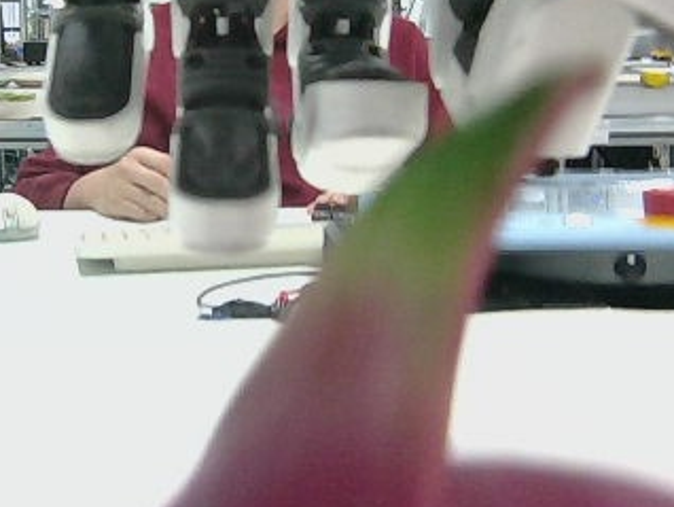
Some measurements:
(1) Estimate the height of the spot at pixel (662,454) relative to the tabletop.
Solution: Around 0.0 cm
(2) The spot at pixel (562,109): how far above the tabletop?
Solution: Around 12.2 cm
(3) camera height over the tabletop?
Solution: Around 13.7 cm
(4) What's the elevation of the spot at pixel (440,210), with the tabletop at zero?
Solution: Around 10.4 cm
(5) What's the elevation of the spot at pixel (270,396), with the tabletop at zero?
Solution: Around 6.4 cm
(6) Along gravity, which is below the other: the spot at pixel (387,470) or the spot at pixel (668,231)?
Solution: The spot at pixel (668,231)
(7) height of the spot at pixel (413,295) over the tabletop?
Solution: Around 8.7 cm
